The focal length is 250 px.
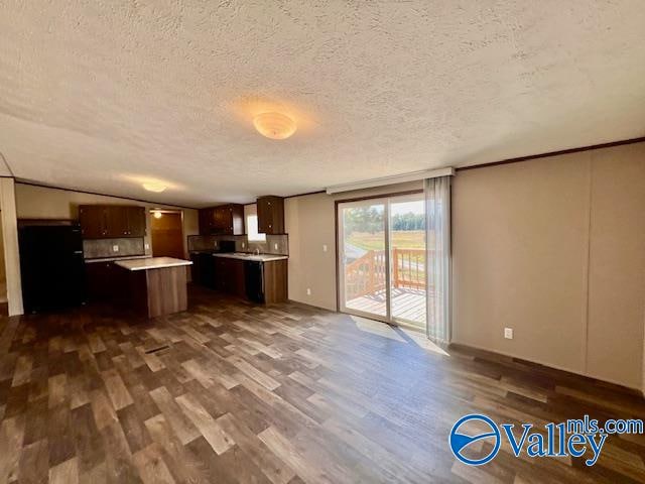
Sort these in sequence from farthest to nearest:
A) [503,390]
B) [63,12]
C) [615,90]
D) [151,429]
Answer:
[503,390] → [151,429] → [615,90] → [63,12]

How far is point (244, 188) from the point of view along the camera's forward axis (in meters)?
4.50

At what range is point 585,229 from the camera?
2311mm

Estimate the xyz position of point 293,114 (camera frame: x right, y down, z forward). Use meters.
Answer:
(-0.21, -0.93, 1.81)

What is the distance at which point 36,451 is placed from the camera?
1.62 m

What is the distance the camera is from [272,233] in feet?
17.1

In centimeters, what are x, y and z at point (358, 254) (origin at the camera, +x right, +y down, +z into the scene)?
(62, 22, 427)

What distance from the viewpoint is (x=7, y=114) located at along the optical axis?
7.00 ft

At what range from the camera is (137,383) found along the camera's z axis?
7.73 ft

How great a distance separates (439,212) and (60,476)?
380 centimetres

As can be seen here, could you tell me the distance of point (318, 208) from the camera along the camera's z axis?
15.1 feet

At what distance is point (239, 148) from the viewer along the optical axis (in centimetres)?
260

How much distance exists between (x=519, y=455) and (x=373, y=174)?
296cm

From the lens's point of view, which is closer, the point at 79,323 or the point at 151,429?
the point at 151,429

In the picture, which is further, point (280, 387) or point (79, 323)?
point (79, 323)

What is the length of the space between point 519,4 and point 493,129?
119 cm

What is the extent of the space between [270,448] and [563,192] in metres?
3.33

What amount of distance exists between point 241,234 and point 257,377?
4482 mm

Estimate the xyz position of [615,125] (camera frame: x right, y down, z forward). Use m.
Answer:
(2.19, -0.87, 1.85)

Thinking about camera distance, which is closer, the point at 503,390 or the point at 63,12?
the point at 63,12

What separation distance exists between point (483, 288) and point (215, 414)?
299 cm

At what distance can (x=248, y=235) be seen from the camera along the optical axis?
21.0ft

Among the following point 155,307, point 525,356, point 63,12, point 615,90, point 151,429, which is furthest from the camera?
point 155,307
